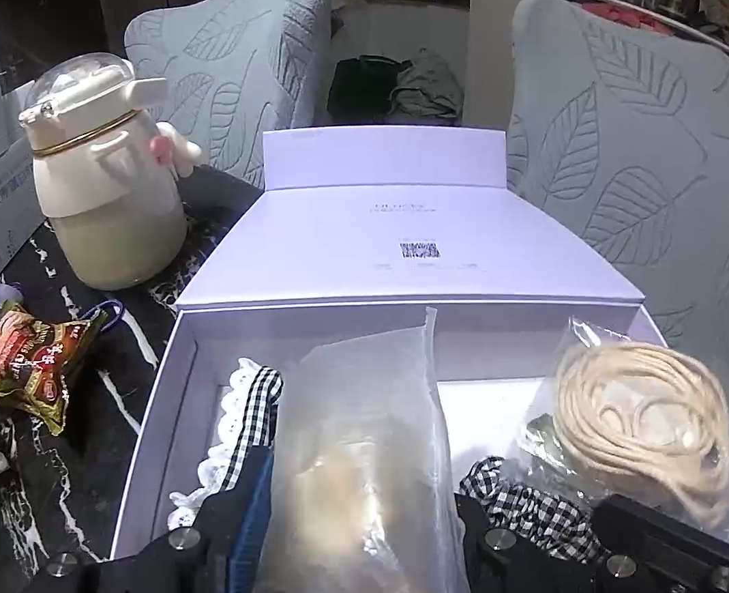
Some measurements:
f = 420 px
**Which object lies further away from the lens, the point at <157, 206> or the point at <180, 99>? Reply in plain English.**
For the point at <157, 206> versus the point at <180, 99>, the deeper object is the point at <180, 99>.

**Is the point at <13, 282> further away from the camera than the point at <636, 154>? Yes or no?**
No.

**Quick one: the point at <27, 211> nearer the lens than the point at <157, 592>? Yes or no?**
No.

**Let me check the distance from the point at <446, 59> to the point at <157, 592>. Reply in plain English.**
The real-world distance between the point at <446, 59> and the point at <157, 592> is approximately 2096 millimeters.

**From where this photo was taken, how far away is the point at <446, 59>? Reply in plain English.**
From the viewpoint of this photo, the point at <446, 59> is 1730 millimeters away.

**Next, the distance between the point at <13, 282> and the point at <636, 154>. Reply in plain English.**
Straight-line distance, the point at <13, 282> to the point at <636, 154>: 613 millimeters.

